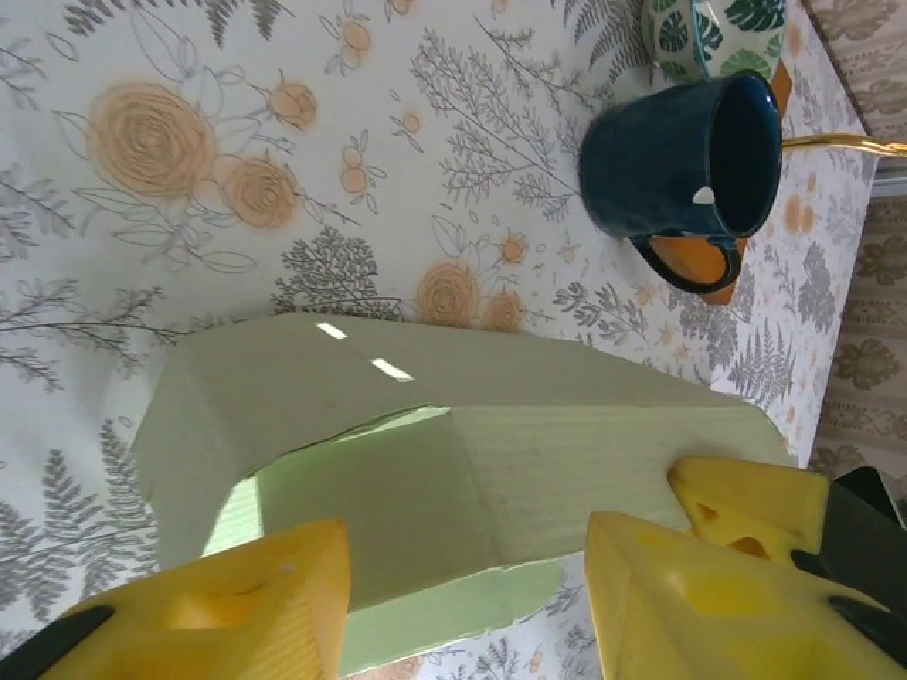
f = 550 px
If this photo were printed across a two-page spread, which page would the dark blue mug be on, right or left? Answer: right
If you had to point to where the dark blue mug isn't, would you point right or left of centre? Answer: left
